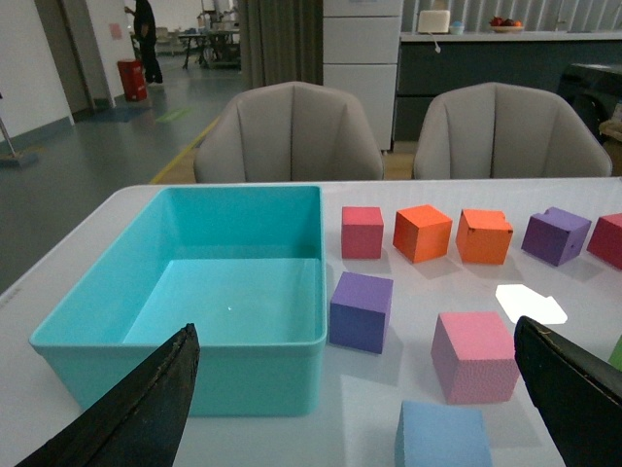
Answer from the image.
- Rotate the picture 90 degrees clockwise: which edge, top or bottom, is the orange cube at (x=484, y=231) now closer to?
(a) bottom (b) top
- (a)
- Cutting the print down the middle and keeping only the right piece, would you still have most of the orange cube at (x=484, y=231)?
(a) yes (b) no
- (a)
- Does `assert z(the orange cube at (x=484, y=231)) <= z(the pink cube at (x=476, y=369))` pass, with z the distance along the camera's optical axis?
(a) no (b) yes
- (a)
